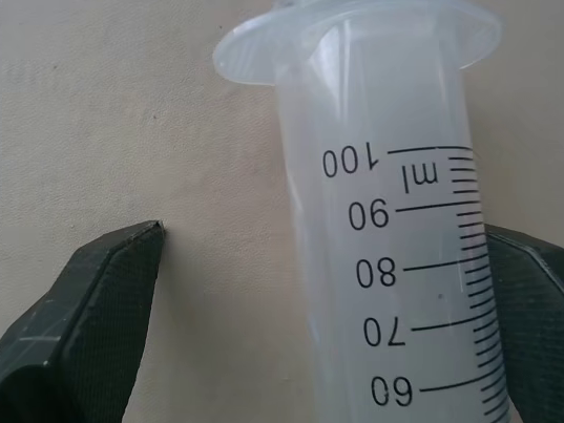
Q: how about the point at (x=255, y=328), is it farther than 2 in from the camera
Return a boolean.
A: True
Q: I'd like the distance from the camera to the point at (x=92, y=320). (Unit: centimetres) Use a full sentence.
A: The distance between the lens and the point at (x=92, y=320) is 6.2 cm.
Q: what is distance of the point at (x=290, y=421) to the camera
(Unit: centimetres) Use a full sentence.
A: From the viewpoint of this photo, the point at (x=290, y=421) is 9.2 cm away.
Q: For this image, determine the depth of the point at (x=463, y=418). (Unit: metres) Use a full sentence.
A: From the viewpoint of this photo, the point at (x=463, y=418) is 0.070 m away.
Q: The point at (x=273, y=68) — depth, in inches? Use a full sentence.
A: The point at (x=273, y=68) is at a depth of 3.4 in.
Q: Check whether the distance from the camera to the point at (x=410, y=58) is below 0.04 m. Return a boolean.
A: False
